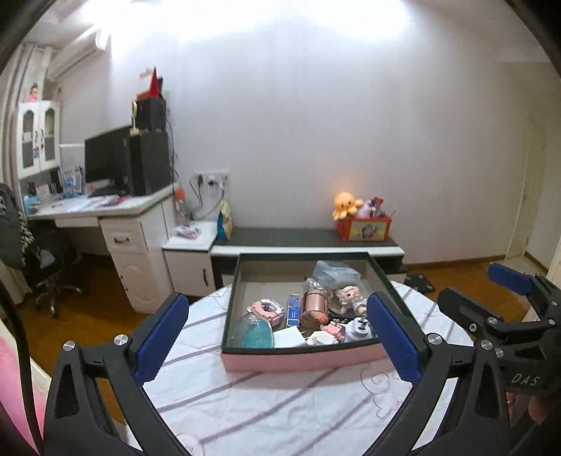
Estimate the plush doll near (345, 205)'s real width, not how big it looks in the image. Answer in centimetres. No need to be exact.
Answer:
I'd estimate 15 cm.
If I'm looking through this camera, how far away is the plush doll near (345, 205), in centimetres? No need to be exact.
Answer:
The camera is 123 cm from the plush doll near (345, 205).
